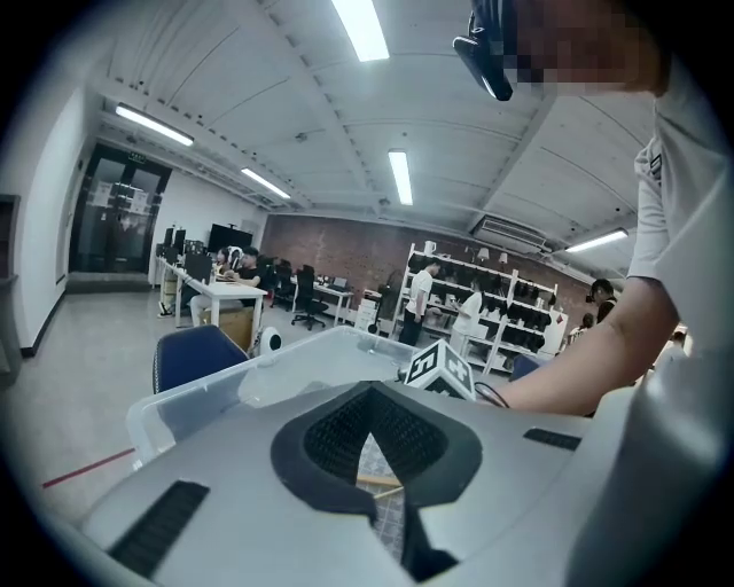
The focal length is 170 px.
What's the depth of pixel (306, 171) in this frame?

275 cm

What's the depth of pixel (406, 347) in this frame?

57 cm

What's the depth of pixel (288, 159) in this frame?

240 cm

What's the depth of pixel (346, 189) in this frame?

326 cm

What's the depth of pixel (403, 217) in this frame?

362 cm

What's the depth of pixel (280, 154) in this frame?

224 cm

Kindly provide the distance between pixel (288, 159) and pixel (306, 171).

42 cm

